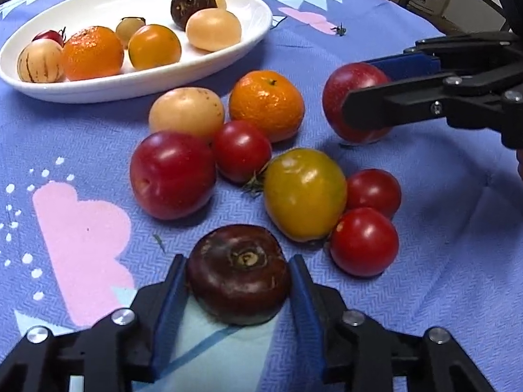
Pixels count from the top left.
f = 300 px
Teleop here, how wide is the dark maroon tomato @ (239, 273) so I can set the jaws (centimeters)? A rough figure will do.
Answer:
4
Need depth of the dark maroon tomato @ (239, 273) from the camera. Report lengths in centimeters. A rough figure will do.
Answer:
10
